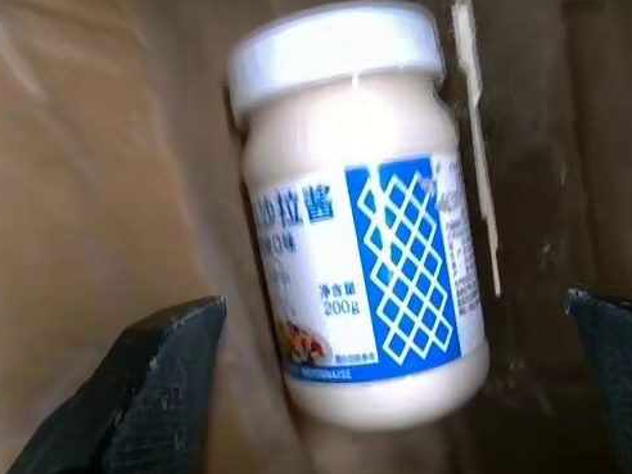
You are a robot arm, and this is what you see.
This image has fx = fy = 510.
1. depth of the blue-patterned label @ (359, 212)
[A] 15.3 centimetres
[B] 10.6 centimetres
B
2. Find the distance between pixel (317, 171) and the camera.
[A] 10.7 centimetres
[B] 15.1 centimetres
A
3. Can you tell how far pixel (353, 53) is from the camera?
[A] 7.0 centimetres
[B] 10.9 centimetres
B
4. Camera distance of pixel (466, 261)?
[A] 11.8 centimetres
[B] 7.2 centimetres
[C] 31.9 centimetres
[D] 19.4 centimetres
A
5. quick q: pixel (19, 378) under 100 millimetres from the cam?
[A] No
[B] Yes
B
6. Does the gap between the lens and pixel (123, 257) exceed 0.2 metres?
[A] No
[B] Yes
A
